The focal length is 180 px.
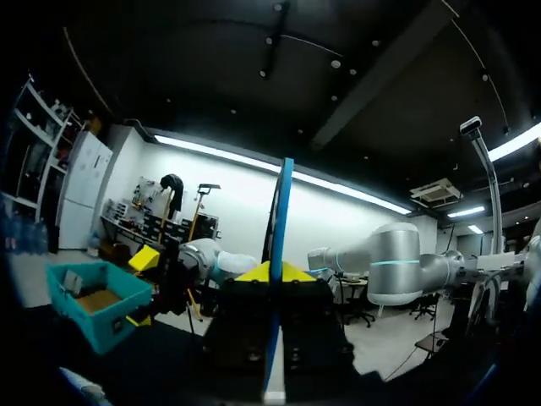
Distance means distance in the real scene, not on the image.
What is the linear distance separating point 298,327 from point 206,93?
333.1 centimetres

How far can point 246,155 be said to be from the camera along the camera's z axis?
291.2 cm

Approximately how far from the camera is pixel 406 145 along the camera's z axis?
254.7 cm

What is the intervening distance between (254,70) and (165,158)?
237.9 cm

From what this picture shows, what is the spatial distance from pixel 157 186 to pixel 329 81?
3.424m

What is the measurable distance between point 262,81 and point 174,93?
1.750m

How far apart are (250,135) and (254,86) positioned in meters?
0.965

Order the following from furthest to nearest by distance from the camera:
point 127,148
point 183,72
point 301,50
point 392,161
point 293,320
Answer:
point 392,161 > point 127,148 > point 183,72 > point 301,50 > point 293,320

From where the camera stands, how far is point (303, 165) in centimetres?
320.2

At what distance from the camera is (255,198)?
318.8cm

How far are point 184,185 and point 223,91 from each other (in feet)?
5.910

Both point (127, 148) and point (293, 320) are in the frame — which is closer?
point (293, 320)

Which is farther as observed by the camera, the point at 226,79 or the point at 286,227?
the point at 286,227

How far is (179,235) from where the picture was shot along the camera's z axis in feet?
7.978

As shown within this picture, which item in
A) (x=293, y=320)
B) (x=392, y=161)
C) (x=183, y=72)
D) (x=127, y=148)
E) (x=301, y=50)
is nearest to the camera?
(x=293, y=320)

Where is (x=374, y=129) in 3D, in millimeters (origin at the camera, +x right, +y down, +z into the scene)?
(1719, -1187, 2530)

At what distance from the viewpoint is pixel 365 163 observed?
3501 millimetres

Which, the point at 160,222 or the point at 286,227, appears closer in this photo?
the point at 160,222

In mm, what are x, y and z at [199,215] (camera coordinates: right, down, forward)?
(-1202, 254, 2671)

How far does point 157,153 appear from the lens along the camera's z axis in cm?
303.4

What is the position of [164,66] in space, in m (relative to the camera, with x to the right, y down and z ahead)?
(-1.814, -2.195, 1.890)

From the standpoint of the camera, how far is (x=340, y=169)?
3.355m

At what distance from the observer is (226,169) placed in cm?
320.3
